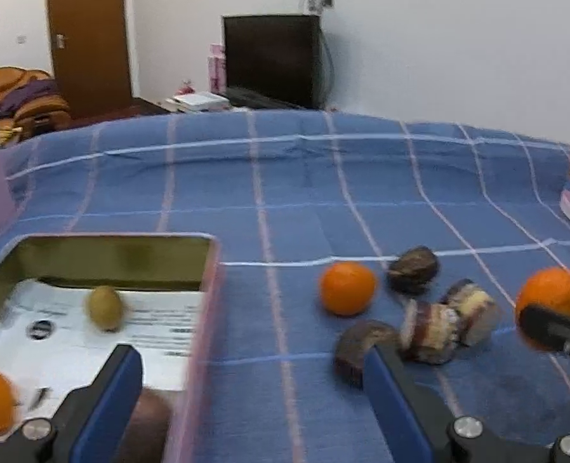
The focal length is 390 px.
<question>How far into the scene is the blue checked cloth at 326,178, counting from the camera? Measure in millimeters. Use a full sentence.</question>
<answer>The blue checked cloth at 326,178 appears at a camera distance of 400 millimeters.</answer>
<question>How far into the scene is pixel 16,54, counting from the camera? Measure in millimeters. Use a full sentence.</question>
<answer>Pixel 16,54 appears at a camera distance of 2948 millimeters.</answer>
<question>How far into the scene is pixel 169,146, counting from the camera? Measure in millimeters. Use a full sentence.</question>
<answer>Pixel 169,146 appears at a camera distance of 398 millimeters.</answer>
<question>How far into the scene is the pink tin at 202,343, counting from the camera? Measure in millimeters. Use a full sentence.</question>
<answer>The pink tin at 202,343 appears at a camera distance of 169 millimeters.</answer>
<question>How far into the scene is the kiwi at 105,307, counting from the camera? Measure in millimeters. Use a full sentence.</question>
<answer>The kiwi at 105,307 appears at a camera distance of 211 millimeters.</answer>
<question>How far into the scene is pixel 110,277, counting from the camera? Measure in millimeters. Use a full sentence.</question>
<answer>Pixel 110,277 appears at a camera distance of 249 millimeters.</answer>
